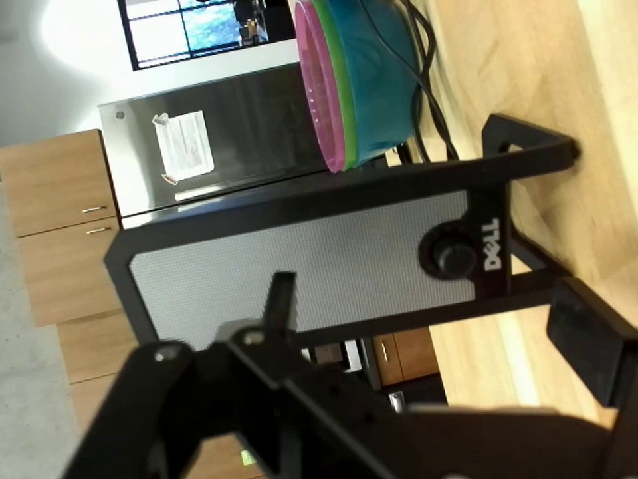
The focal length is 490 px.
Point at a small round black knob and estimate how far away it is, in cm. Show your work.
Position in the image: (454, 253)
Endpoints: (433, 258), (477, 258)
Apparent size = 477 - 433 = 44 px
Actual size ≈ 1.5 cm
Depth = focal length * actual size / apparent size = 490 * 1.5 / 44 = 16.7 cm
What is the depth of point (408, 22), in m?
0.311
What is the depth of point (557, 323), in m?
0.158
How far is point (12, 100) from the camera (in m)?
3.995
